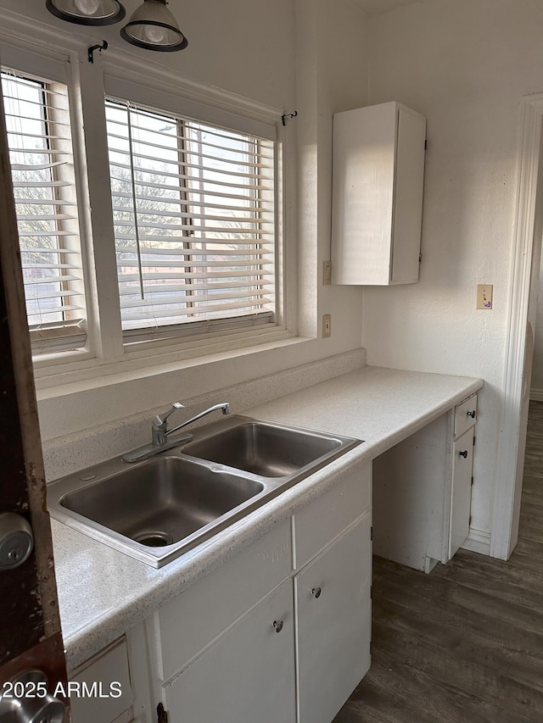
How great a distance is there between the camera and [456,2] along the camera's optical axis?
7.38ft

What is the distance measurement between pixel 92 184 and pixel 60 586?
3.79 feet

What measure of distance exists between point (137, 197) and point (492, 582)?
87.5 inches

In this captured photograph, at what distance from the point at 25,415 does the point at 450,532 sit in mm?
2309

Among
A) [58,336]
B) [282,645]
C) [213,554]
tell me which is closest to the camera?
[213,554]

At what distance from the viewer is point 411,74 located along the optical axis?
2422 mm

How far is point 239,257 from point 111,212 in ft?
2.37

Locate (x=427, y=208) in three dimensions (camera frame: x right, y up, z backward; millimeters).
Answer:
(753, 743, -2475)

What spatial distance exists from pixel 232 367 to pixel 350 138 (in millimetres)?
1180

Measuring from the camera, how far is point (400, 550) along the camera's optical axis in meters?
2.49

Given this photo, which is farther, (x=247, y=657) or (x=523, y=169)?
(x=523, y=169)

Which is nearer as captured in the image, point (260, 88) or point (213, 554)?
point (213, 554)

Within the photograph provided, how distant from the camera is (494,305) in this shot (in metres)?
2.37

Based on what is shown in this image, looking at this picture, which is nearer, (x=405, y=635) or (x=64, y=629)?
(x=64, y=629)

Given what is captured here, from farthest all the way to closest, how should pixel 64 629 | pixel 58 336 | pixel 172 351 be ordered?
pixel 172 351, pixel 58 336, pixel 64 629

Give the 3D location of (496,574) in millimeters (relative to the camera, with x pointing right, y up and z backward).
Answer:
(1052, -995, -2389)

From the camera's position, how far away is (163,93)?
1.76 m

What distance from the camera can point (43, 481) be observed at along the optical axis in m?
0.46

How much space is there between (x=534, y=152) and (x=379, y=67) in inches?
34.5

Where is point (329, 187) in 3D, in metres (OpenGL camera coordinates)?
(0.27, 0.81, -2.39)

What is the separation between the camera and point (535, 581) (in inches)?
91.7

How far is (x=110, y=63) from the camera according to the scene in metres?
1.57

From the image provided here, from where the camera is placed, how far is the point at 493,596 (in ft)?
7.32
